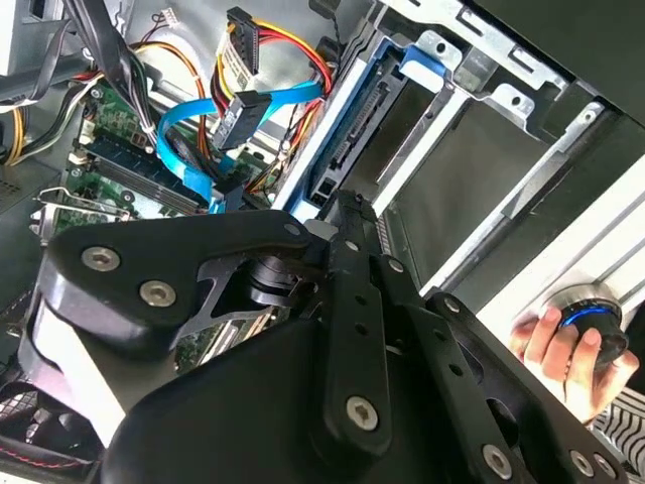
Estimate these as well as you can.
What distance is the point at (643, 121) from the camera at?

about 13.7 cm

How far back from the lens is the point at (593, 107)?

about 14.1 cm

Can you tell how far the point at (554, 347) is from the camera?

about 37.4 cm

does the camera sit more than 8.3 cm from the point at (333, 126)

yes

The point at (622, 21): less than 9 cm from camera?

no

